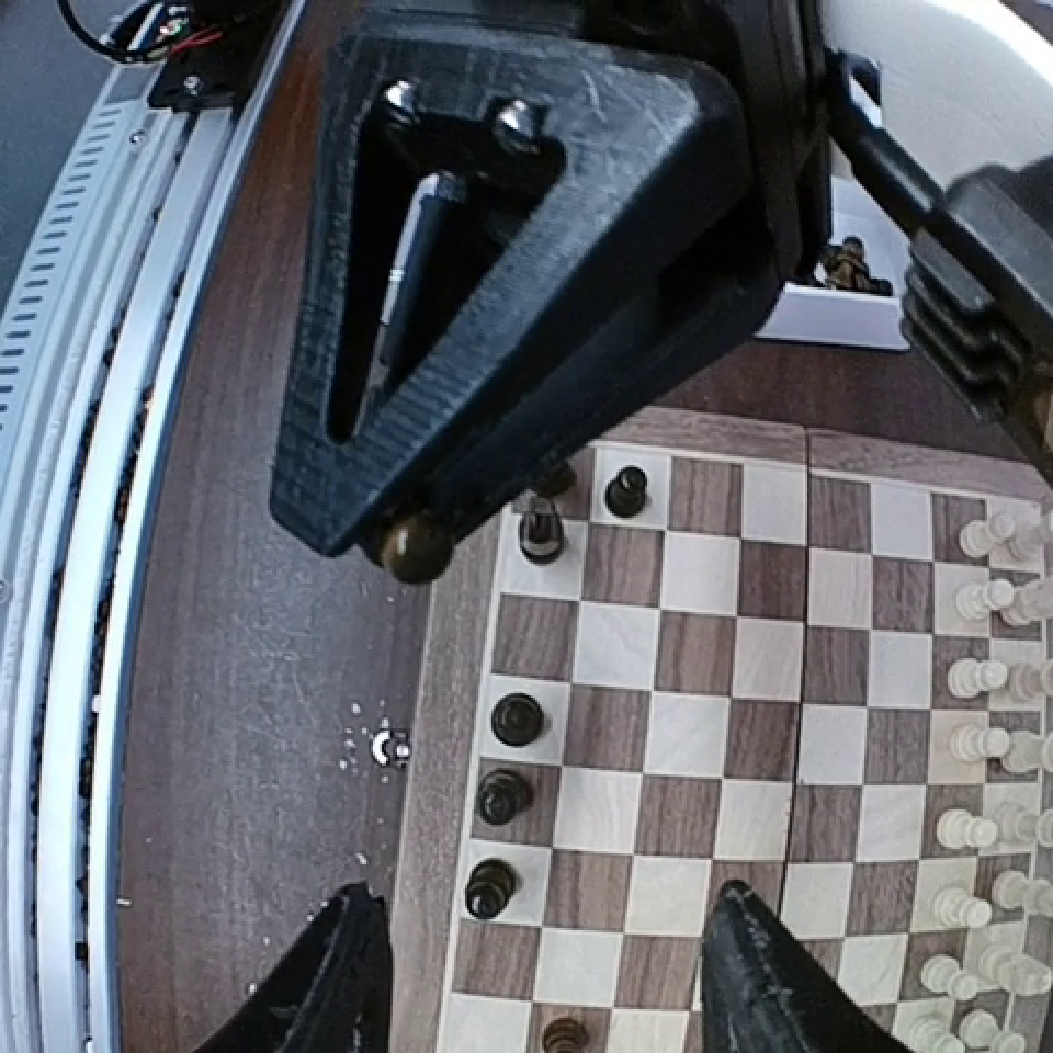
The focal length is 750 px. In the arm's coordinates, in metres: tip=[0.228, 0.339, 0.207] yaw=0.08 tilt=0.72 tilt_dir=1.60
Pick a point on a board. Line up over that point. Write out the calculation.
Board: at (731, 652)
Where the gripper would land: (521, 817)
Error right in the image: about 0.079 m
Error up in the image: about 0.058 m
Image right, in the arm's axes = (cos(yaw), sin(yaw)) = (cos(0.08), sin(0.08)) = (0.997, 0.080)
Image up, in the arm's axes = (-sin(yaw), cos(yaw)) = (-0.080, 0.997)
Move = error right * image right + error up * image up = 0.079 * (0.997, 0.080) + 0.058 * (-0.080, 0.997) = (0.074, 0.064) m
New position = tip + move = (0.228, 0.339) + (0.074, 0.064) = (0.302, 0.403) m
Distance to move = sqrt(0.074^2 + 0.064^2) = 0.098 m
Already lined up (within 0.02 m)? 0.098 >= 0.02, so no
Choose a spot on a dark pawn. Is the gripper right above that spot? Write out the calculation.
Dark pawn: at (492, 882)
Where the gripper would land: (521, 817)
Error right in the image: about -0.010 m
Error up in the image: about -0.023 m
Image right, in the arm's axes = (cos(yaw), sin(yaw)) = (cos(0.08), sin(0.08)) = (0.997, 0.080)
Image up, in the arm's axes = (-sin(yaw), cos(yaw)) = (-0.080, 0.997)
Move = error right * image right + error up * image up = -0.010 * (0.997, 0.080) + (-0.023) * (-0.080, 0.997) = (-0.008, -0.024) m
New position = tip + move = (0.228, 0.339) + (-0.008, -0.024) = (0.220, 0.315) m
Distance to move = sqrt((-0.008)^2 + (-0.024)^2) = 0.025 m
Lined up (within 0.02 m)? 0.025 >= 0.02, so no
